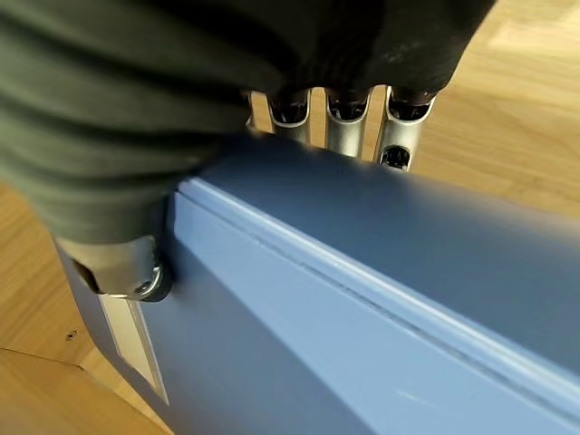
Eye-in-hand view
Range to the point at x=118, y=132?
~56 mm
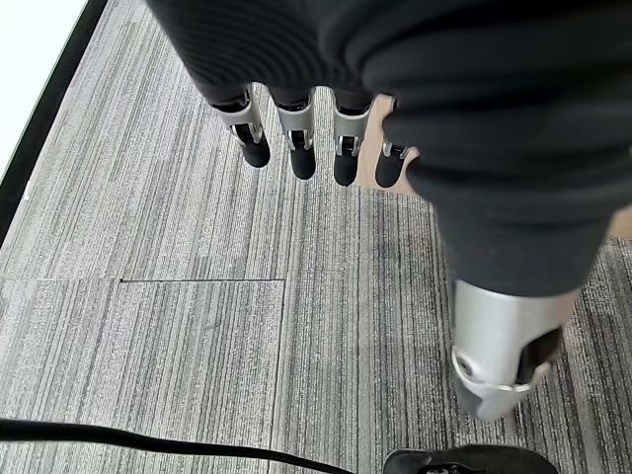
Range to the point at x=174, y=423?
~440 mm
